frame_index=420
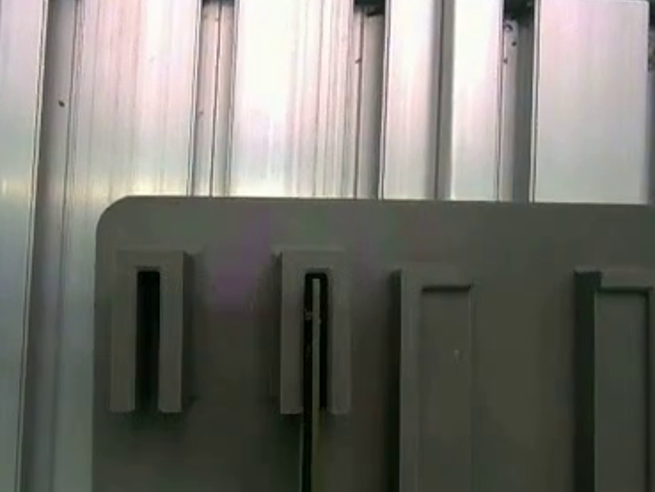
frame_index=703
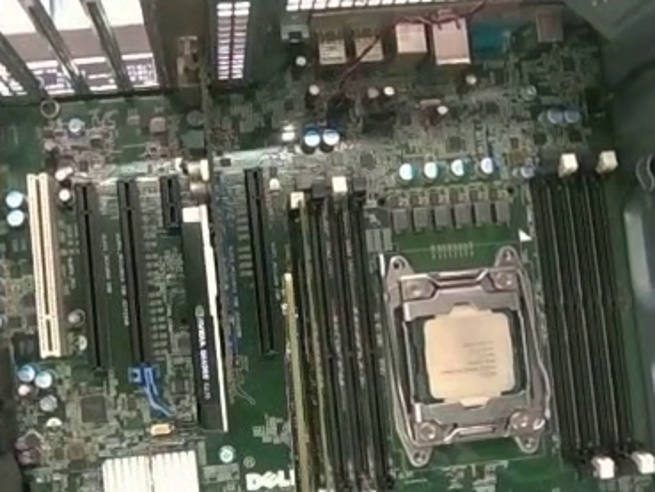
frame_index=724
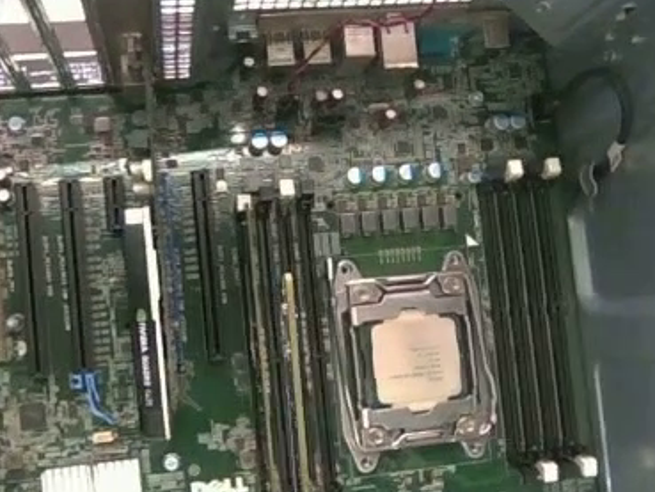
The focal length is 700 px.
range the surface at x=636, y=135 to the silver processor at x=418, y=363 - 0.142 meters
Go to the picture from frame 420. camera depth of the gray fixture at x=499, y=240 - 0.179 meters
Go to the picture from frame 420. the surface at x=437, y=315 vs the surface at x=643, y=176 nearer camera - The surface at x=437, y=315
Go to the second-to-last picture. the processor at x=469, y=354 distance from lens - 0.347 meters
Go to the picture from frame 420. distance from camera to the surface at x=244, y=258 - 0.172 meters
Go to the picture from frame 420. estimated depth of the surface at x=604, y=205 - 0.185 meters
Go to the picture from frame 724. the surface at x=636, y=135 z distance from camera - 0.325 meters
